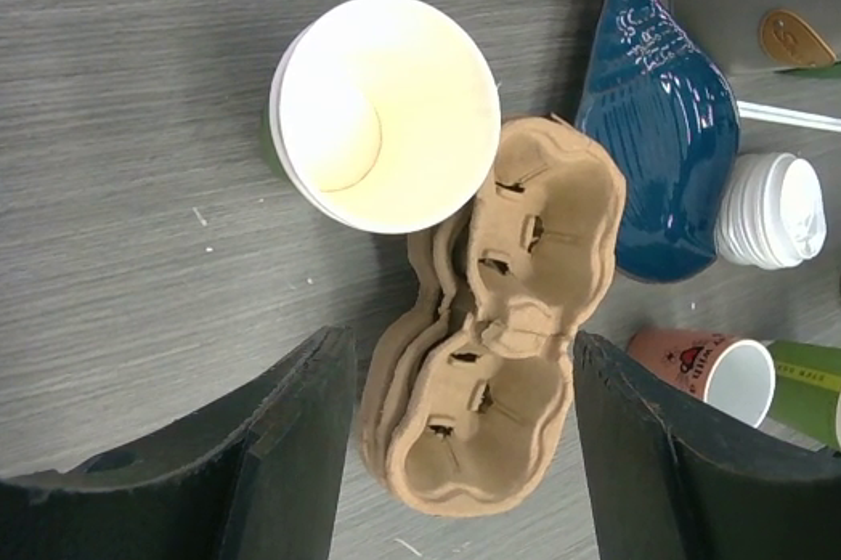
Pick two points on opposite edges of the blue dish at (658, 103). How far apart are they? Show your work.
Physical size ≈ 16.9 cm
Opposite edges: (628, 273), (679, 28)
Size in pixels = √((679 - 628)² + (273 - 28)²) = 250 px
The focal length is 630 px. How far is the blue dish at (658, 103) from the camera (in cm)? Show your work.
Distance = focal length · physical size / size in pixels = 630 · 16.9 / 250 = 42.6 cm
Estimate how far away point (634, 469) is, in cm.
9.4
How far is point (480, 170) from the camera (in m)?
0.257
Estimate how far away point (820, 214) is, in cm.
50.3
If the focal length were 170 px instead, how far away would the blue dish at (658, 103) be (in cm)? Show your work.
Distance = focal length · physical size / size in pixels = 170 · 16.9 / 250 = 11.5 cm
